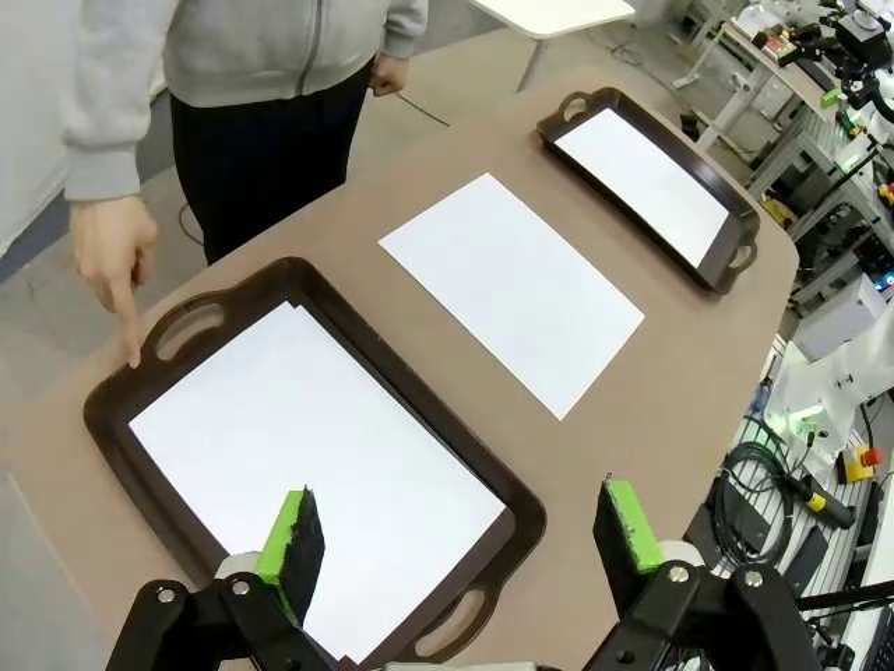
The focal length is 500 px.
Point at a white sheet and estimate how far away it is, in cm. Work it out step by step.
Location: (517, 285)
Edge pixels: (436, 205), (603, 369)
Apparent span = sqrt((603 - 436)^2 + (369 - 205)^2) = 234 px
Actual span ≈ 29.4 cm
Depth = focal length * actual span / apparent span = 500 * 29.4 / 234 = 62.8 cm
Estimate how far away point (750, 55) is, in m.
3.309
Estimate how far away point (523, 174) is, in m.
0.705
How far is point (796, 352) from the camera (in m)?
0.901
